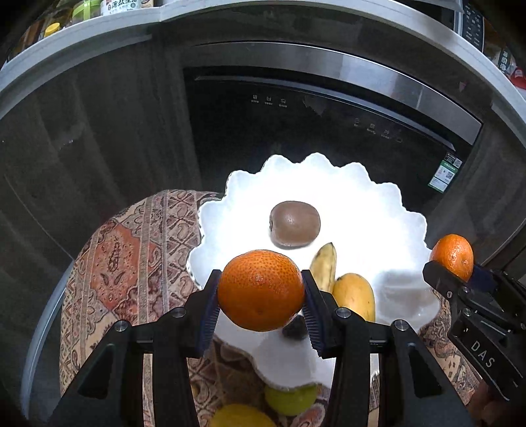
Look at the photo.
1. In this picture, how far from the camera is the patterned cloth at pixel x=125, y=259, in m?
Maybe 0.238 metres.
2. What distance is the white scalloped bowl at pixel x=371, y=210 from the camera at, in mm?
Somewhere near 256 millimetres.
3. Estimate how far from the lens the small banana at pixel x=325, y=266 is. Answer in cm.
Roughly 20.6 centimetres.
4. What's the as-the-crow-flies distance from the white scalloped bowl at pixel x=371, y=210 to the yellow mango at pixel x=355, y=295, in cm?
About 13.6 centimetres apart.
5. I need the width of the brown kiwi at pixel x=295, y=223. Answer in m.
It measures about 0.060 metres.
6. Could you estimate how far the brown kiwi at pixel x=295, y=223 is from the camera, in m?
It's about 0.221 metres away.
